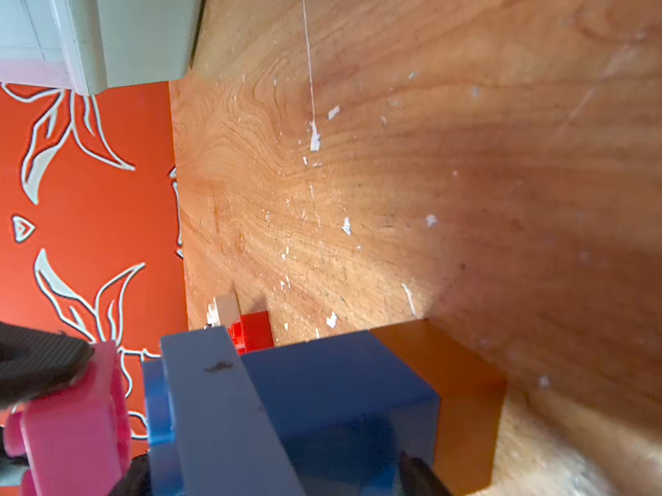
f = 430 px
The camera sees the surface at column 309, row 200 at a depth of 8 inches.
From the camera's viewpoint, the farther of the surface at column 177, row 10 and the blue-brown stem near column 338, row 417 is the surface at column 177, row 10.
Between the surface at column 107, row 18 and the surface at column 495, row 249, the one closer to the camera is the surface at column 495, row 249.
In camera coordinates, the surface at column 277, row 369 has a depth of 4 inches.
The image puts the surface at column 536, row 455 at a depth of 4 inches.
